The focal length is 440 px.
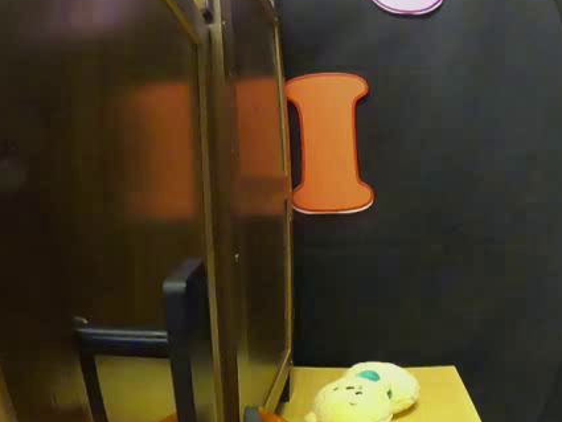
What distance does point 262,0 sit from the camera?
1.694 feet

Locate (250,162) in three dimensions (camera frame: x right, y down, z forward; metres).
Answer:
(-0.029, -0.055, 0.416)

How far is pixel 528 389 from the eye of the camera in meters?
0.747

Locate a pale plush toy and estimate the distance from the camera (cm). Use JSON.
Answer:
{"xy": [361, 396], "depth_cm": 56.7}

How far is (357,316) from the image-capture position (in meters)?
0.839

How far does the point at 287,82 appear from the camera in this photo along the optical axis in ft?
2.635

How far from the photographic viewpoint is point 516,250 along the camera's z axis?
76.5 cm

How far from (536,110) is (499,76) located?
4.32 inches

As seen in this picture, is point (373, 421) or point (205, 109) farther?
point (373, 421)

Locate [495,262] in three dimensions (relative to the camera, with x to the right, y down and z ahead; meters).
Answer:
(0.439, 0.110, 0.778)

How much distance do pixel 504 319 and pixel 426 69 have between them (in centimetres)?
59.4

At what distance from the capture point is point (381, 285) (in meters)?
0.826

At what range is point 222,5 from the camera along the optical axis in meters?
0.333

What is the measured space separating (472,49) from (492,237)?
0.435m

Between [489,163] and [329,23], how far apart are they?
45.3cm

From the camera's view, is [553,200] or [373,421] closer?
[373,421]

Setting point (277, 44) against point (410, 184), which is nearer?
point (277, 44)

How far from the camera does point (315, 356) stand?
85.7 cm
